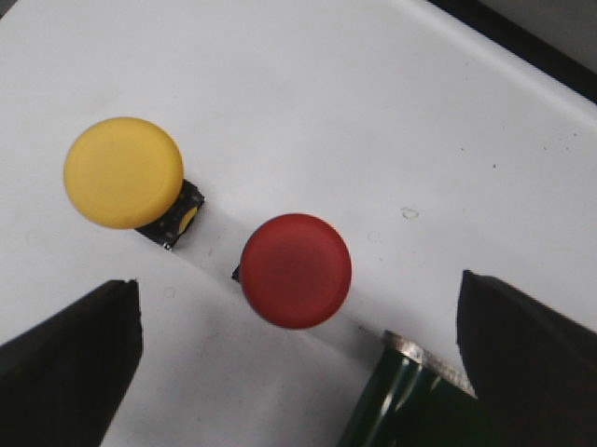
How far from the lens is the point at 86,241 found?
0.717 ft

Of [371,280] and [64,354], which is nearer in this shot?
[64,354]

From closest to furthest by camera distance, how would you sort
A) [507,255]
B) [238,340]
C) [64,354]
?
[64,354] → [238,340] → [507,255]

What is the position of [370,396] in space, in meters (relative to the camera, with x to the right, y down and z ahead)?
(0.025, 0.067, 0.160)

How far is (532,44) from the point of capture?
0.874ft

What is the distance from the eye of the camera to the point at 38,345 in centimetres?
7.0

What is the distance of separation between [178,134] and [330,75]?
0.290ft

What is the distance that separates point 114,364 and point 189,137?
16.2 cm

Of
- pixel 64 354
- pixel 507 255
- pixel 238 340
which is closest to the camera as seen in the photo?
pixel 64 354

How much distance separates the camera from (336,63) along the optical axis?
255mm

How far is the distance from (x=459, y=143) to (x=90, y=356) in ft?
0.727

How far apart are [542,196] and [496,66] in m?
0.079

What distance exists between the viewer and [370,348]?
0.736 feet

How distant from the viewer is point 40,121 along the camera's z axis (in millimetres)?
227

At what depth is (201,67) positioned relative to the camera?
0.244 metres

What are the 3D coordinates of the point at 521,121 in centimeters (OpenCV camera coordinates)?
(12.6, -4.6, 26.1)

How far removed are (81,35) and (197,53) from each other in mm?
59

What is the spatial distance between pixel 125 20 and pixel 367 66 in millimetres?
133

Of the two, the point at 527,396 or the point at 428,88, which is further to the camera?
the point at 428,88

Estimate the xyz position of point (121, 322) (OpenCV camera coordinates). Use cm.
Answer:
(-3.5, 2.4, 9.2)

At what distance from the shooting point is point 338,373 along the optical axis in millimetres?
220

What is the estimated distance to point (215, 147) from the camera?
0.775 ft
